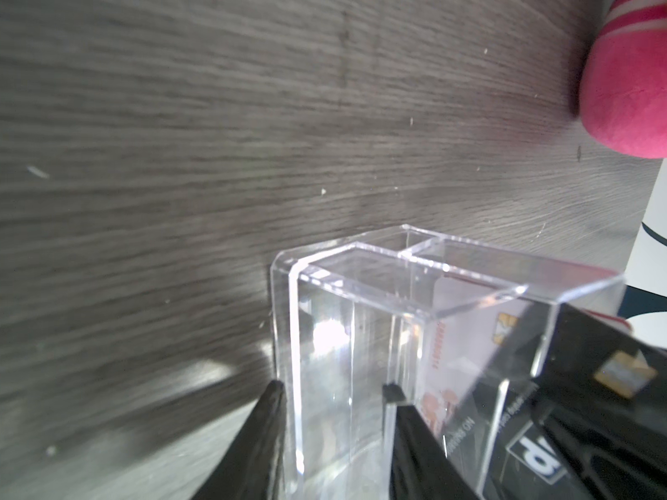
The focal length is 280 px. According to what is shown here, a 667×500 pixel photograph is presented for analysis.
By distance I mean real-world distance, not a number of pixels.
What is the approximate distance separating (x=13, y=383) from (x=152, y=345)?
0.087 feet

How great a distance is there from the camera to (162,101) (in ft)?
0.207

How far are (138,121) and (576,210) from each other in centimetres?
30.5

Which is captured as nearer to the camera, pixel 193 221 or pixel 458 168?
pixel 193 221

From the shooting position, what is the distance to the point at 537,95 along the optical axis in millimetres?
156

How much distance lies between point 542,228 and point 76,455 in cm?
26.5

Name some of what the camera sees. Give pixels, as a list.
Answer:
- black card [596,346]

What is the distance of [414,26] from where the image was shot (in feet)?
0.315

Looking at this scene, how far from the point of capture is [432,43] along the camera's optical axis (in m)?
0.102

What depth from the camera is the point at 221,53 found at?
0.067 meters

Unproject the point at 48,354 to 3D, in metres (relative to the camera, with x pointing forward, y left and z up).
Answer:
(0.064, 0.066, -0.023)

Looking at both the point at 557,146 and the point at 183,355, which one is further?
the point at 557,146

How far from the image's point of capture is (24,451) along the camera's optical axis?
0.220ft

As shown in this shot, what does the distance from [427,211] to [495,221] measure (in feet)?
0.212

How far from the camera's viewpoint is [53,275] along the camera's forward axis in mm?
61

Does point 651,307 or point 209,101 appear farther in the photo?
point 651,307

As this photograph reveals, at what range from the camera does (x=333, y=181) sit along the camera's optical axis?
0.095 meters

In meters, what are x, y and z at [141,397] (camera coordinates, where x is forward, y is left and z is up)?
(0.079, 0.054, -0.039)
